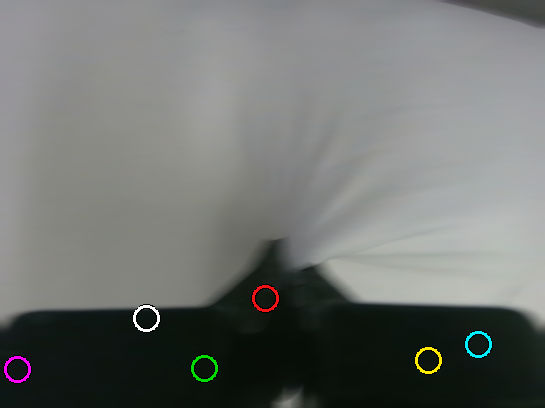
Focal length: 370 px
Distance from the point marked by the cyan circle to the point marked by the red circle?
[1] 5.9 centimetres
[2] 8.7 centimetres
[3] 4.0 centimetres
1

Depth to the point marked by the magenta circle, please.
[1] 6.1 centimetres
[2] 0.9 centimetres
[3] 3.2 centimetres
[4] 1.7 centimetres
3

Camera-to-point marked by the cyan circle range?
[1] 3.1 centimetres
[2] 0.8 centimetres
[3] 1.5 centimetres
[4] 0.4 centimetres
1

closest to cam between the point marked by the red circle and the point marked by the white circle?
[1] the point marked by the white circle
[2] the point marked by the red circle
1

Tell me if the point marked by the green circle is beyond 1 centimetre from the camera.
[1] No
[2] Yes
2

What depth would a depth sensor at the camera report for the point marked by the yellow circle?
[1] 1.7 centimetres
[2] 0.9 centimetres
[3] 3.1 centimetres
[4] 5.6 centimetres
3

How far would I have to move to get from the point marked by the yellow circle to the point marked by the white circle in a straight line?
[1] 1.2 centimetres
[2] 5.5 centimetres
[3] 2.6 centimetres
3

